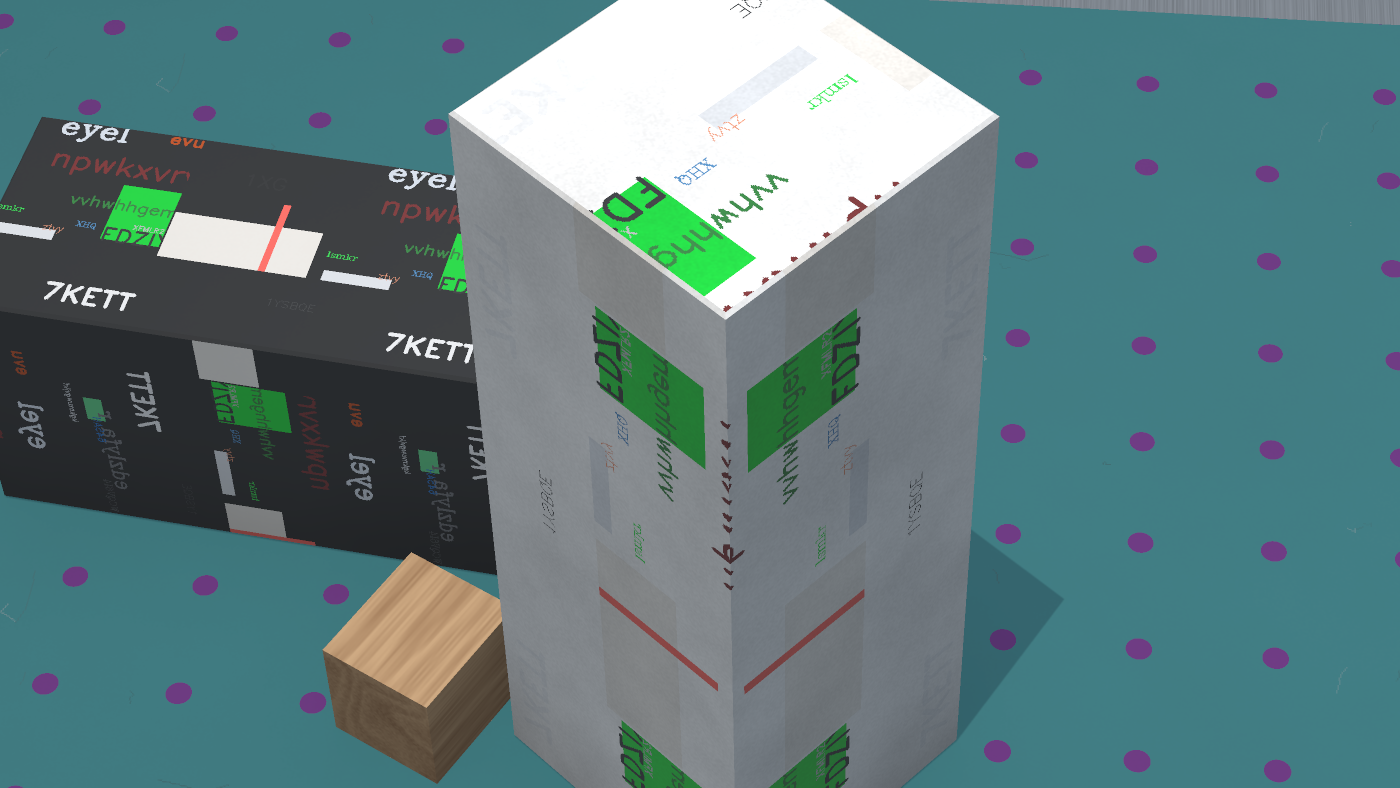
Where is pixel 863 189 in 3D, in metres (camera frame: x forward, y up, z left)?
(0.619, 0.038, -0.031)

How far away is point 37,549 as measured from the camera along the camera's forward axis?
83.3cm

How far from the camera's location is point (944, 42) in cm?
94.7

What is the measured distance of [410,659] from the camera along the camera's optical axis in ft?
2.527

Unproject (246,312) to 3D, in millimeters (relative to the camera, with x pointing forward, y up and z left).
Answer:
(784, 19, 107)

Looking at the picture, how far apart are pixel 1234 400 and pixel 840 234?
27.1cm

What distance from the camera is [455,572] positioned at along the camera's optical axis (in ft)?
2.709

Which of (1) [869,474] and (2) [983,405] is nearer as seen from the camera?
(1) [869,474]

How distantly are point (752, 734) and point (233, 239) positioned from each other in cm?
19.0

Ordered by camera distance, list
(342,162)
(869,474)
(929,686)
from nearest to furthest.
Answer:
(869,474), (929,686), (342,162)

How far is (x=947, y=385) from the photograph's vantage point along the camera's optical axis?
2.232ft

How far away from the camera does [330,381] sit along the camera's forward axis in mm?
780

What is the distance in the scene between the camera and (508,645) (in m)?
0.764

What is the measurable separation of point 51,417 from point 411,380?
0.101 meters

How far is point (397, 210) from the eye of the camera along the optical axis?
80.5 centimetres

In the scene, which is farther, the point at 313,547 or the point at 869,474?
the point at 313,547

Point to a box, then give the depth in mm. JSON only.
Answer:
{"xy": [241, 343], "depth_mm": 778}

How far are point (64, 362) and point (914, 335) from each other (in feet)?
0.786
